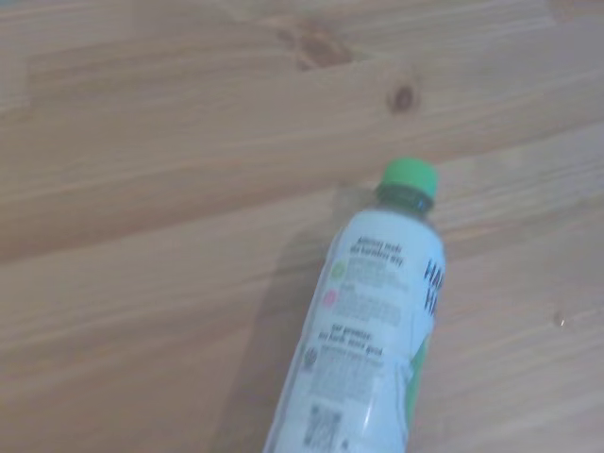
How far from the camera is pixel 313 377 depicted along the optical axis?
0.799 ft

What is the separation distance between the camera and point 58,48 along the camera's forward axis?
1.159ft

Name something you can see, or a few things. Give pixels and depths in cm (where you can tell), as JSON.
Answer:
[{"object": "wooden table", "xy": [142, 189], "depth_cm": 32.8}, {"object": "water bottle", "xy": [373, 332]}]

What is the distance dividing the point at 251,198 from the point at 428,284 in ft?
0.39

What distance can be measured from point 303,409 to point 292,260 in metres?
0.10

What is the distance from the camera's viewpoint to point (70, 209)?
320mm

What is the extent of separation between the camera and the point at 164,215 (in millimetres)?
324

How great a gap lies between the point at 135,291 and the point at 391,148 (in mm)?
170

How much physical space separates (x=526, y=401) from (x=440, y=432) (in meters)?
0.05

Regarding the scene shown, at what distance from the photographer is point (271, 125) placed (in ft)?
1.15

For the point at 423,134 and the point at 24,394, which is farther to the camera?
the point at 423,134

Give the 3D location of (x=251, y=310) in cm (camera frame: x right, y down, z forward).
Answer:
(-2.6, 4.4, 31.0)

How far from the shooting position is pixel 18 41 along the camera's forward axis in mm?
352

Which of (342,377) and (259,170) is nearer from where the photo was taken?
(342,377)

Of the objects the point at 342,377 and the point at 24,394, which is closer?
the point at 342,377

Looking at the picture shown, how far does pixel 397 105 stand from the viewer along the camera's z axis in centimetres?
36.4

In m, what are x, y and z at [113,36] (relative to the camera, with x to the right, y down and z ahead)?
(-0.115, -0.119, 0.360)

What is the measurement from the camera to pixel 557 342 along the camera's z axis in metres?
0.32
